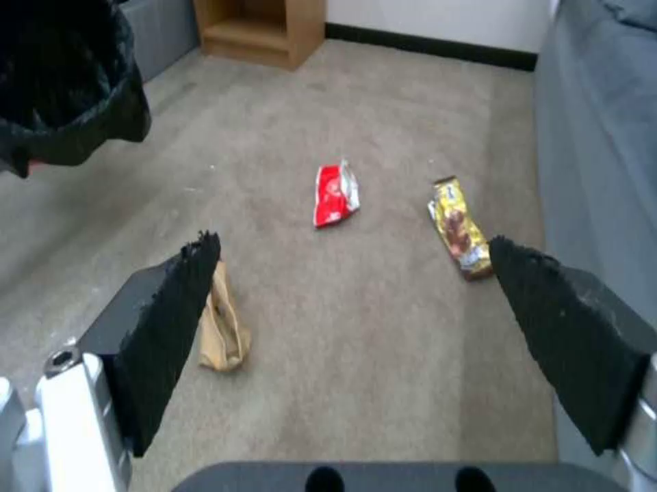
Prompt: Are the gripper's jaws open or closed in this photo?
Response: The gripper is open, with its two jaws spread wide apart.

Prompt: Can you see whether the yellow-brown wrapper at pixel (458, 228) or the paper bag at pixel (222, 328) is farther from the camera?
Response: My answer is the yellow-brown wrapper.

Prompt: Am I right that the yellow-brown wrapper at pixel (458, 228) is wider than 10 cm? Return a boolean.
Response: false

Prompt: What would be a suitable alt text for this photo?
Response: A robot gripper faces a carpeted floor scattered with a few bits of litter.

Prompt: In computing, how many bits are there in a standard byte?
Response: Eight bits

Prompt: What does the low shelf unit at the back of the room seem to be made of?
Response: Wood or wood-effect board

